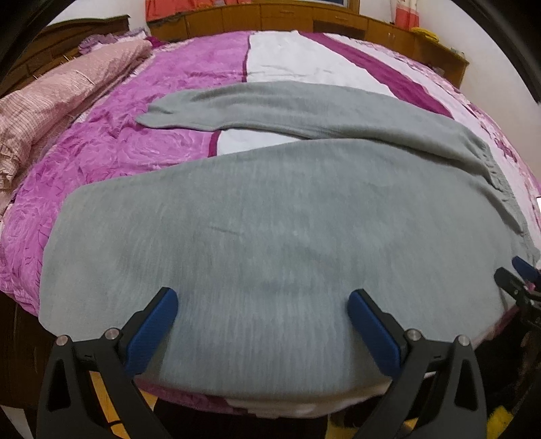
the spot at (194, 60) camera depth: 16.8 inches
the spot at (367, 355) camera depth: 3.5 inches
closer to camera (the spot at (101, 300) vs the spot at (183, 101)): the spot at (101, 300)
